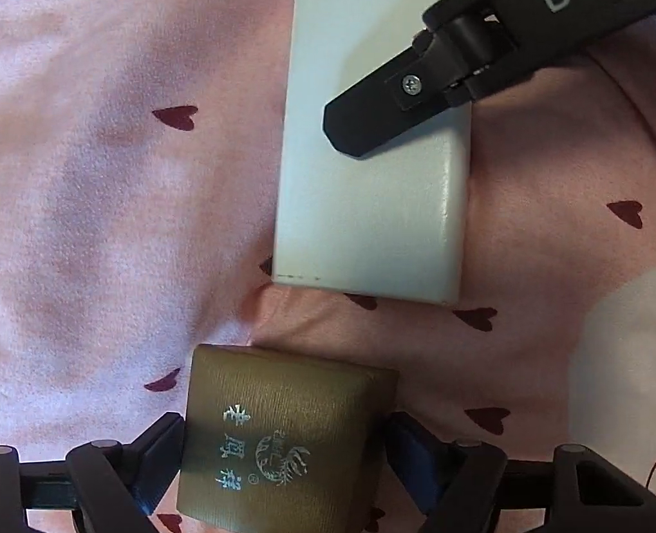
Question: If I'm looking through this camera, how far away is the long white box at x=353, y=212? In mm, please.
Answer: Around 139 mm.

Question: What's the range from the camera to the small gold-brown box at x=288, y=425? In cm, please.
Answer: I'd say 12.4 cm.

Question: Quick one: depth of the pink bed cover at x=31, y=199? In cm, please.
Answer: Depth: 12.9 cm.

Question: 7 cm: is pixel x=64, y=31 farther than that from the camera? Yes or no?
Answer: yes

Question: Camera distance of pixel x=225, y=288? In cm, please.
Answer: It's 15.3 cm away.

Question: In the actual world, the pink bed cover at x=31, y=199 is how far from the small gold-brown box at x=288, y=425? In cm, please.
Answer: roughly 10.5 cm

